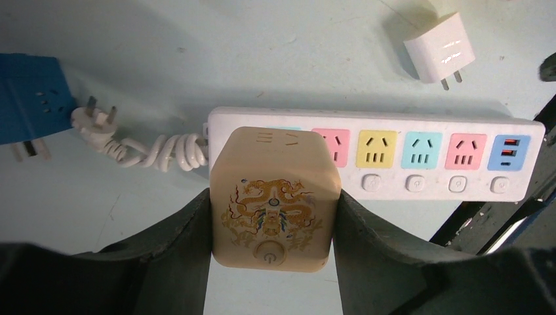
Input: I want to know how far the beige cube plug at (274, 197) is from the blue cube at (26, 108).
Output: Around 0.20 m.
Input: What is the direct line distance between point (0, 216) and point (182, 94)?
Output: approx 0.22 m
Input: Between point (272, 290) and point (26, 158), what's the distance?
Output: Straight line: 0.28 m.
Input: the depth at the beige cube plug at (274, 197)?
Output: Roughly 0.12 m.
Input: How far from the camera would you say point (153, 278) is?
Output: I'd estimate 0.06 m.
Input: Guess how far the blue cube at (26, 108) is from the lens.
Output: Its depth is about 0.20 m.
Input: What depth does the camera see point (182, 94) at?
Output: Roughly 0.25 m.
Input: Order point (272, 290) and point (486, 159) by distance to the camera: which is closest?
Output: Point (486, 159).
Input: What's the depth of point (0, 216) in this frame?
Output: About 0.27 m from the camera.
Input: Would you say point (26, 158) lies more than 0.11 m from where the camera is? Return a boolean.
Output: True
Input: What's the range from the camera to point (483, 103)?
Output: That's 0.27 m.
